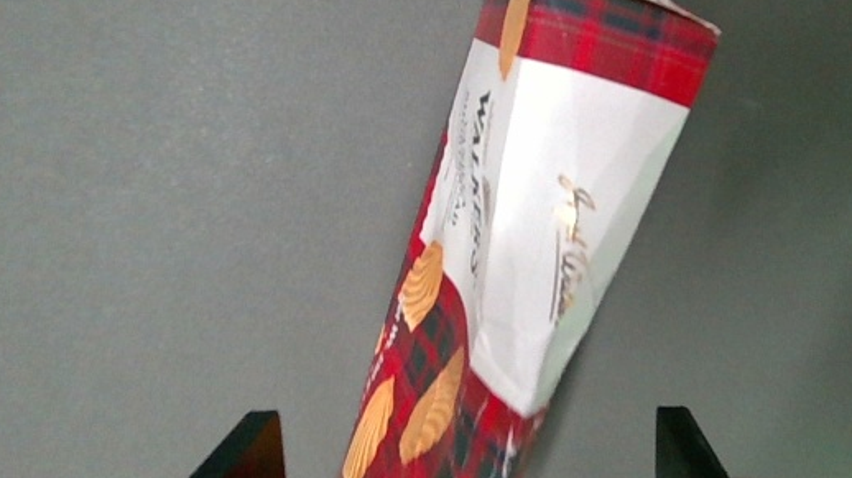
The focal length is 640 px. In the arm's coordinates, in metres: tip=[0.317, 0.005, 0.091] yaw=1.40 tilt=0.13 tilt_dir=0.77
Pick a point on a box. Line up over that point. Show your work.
Box: at (459, 460)
Spot straight below the gripper: (463, 414)
Error right in the image ≈ -0.002 m
Error up in the image ≈ 0.000 m
Image right, in the arm's axes = (cos(yaw), sin(yaw)) = (cos(1.40), sin(1.40)) = (0.170, 0.985)
Image up, in the arm's axes = (-sin(yaw), cos(yaw)) = (-0.985, 0.170)
Move = error right × image right + error up × image up = -0.002 × (0.170, 0.985) + 0.000 × (-0.985, 0.170) = (0.000, -0.002) m
Goal = tip + move = (0.317, 0.005) + (0.000, -0.002) = (0.317, 0.003) m
Distance to move = √(0.000² + (-0.002)²) = 0.002 m
Lined up to begin with (within 0.02 m)? 0.002 < 0.02, so yes
